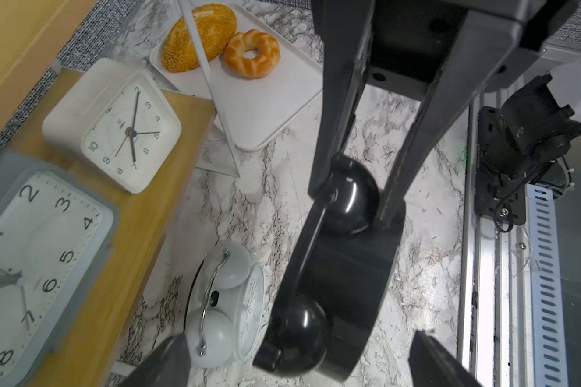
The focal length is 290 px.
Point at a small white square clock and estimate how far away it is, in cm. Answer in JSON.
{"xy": [114, 122], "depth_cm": 24.0}
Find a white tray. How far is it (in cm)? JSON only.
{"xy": [263, 103], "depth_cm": 52.4}
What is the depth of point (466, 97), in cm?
10.6
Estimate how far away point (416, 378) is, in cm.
8.9
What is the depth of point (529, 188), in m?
0.47
